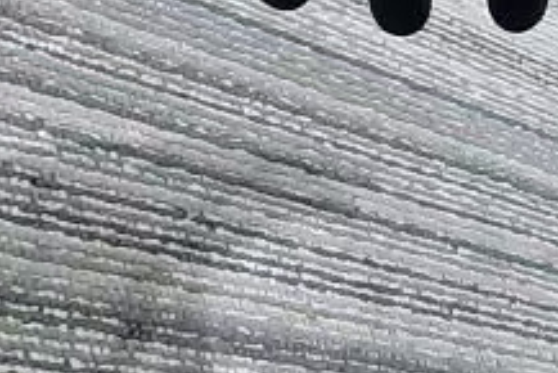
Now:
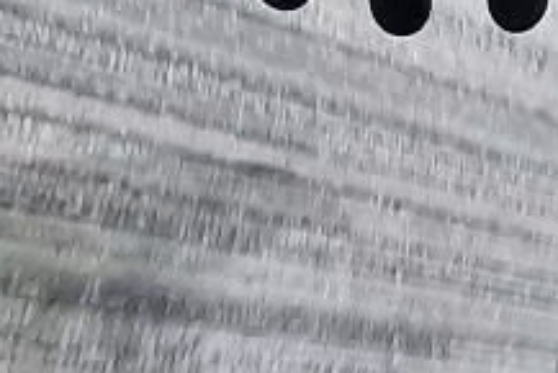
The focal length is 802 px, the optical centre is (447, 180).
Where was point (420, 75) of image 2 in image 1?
[481, 111]
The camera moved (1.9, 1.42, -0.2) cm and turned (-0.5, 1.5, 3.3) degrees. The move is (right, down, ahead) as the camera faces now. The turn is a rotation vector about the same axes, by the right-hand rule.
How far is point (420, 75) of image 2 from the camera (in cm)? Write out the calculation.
Same point in image 1: (481, 111)
Lens distortion: small
Without the rotation = (481, 111) rotated by (0.5, -1.5, -3.3) degrees = (456, 103)
Parallax in x = 456 − 420 = 36 px
Pixels from centre = 456 − 447 = 9 px
Depth = (focal length × move right − pixels from centre × move ahead) / parallax = (802 × 1.9 − 9 × (-0.2)) / 36 = (1523.8 − (-1.8)) / 36 = 1525.6 / 36 = 42.4 cm
